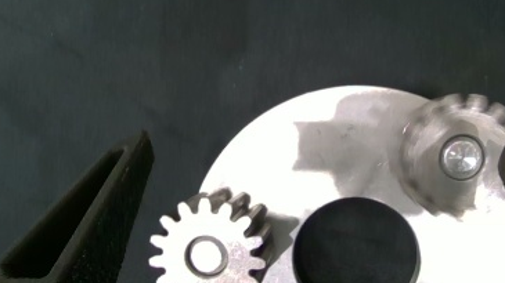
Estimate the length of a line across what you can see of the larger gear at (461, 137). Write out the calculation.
Actual size ≈ 4.4 cm
Edge pixels: (430, 210), (480, 95)
Apparent size = √((480 - 430)² + (210 - 95)²) = 125 px
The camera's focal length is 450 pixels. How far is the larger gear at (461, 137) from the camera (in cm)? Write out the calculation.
Depth = focal length · actual size / apparent size = 450 · 4.4 / 125 = 15.8 cm
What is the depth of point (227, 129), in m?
0.19
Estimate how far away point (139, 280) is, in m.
0.20
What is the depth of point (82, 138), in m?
0.20
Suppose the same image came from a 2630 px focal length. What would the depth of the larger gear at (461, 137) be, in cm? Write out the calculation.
Depth = focal length · actual size / apparent size = 2630 · 4.4 / 125 = 92.6 cm
